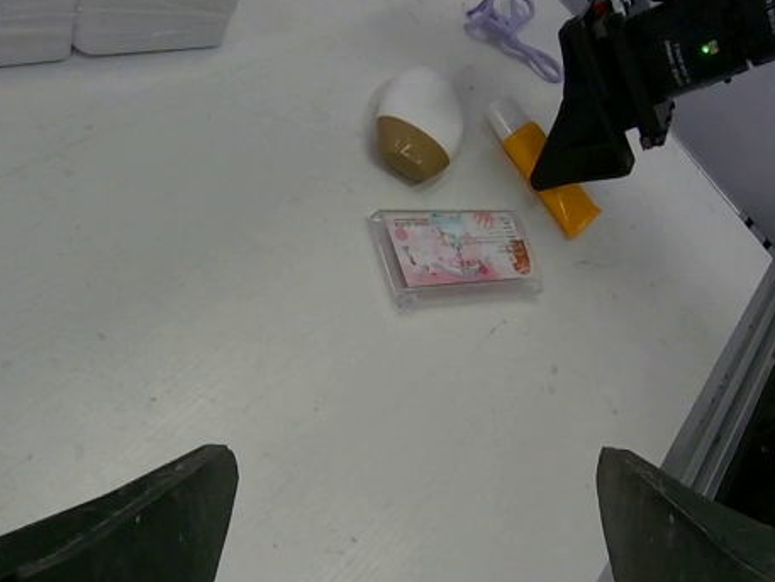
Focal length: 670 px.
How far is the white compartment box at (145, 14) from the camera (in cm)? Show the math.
True size ≈ 8.6 cm
Edges: (77, 14), (231, 14)
Apparent size = 231 - 77 = 154 px
Distance from the camera = focal length × true size / apparent size = 670 × 8.6 / 154 = 37.4 cm
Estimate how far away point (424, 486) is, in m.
0.378
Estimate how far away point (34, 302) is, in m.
0.308
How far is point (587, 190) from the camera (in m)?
0.548
